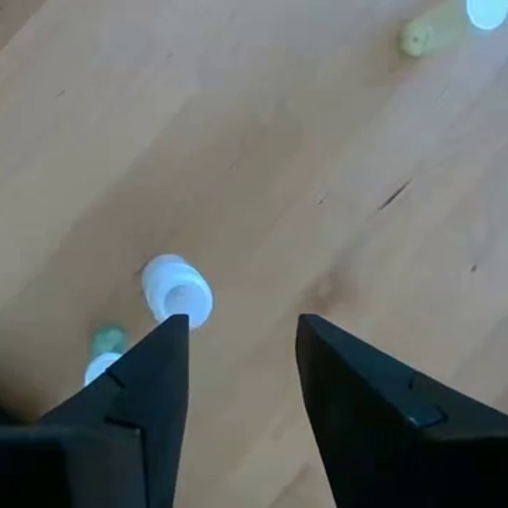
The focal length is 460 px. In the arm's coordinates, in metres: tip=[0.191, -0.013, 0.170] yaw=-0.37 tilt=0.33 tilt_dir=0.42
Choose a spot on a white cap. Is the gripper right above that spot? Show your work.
White cap: pixel (177, 289)
Going straight down, the gripper lands at: (147, 256)
Gap right in the picture ≈ 0.008 m
Gap up in the picture ≈ -0.011 m
Picture right, in the arm's axes = (cos(yaw), sin(yaw)) = (cos(-0.37), sin(-0.37)) = (0.932, -0.362)
Picture up, in the arm's axes = (-sin(yaw), cos(yaw)) = (0.362, 0.932)
Move = gap right * picture right + gap up * picture up = 0.008 * (0.932, -0.362) + (-0.011) * (0.362, 0.932) = (0.003, -0.013) m
Goal = tip + move = (0.191, -0.013) + (0.003, -0.013) = (0.194, -0.026) m
Length of the move = sqrt(0.003^2 + (-0.013)^2) = 0.013 m
Lined up (within 0.02 m)? 0.013 < 0.02, so yes
